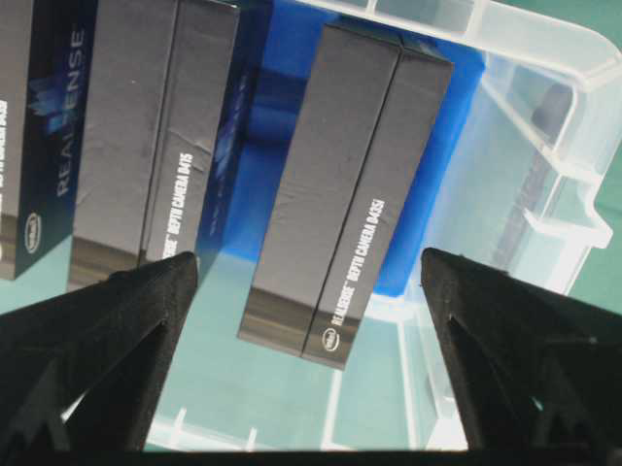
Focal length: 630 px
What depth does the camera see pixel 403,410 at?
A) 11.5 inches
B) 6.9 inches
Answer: A
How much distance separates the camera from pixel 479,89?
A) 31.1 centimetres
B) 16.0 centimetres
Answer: A
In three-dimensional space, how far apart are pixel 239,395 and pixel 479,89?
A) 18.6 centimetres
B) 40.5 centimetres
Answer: A
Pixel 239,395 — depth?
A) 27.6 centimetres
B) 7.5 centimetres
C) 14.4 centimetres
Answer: A
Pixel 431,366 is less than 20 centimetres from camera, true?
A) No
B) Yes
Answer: A
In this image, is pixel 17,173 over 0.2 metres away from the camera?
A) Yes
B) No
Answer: A
